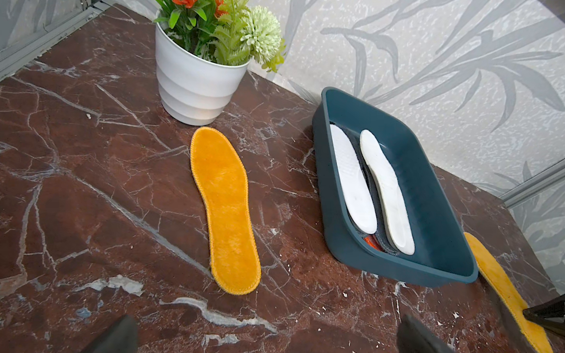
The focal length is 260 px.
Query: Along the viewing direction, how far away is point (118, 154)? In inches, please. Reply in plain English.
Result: From where the picture was taken, point (118, 154) is about 12.4 in away.
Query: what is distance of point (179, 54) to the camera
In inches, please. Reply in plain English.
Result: Looking through the camera, point (179, 54) is about 12.0 in away.
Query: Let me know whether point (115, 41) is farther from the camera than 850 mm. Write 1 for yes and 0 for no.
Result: 0
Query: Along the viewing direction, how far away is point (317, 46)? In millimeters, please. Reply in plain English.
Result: Measured from the camera, point (317, 46) is 580 mm away.
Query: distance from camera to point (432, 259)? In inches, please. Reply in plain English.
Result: Relative to the camera, point (432, 259) sits at a depth of 18.2 in.
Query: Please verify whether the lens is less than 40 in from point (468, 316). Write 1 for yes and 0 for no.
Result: 1
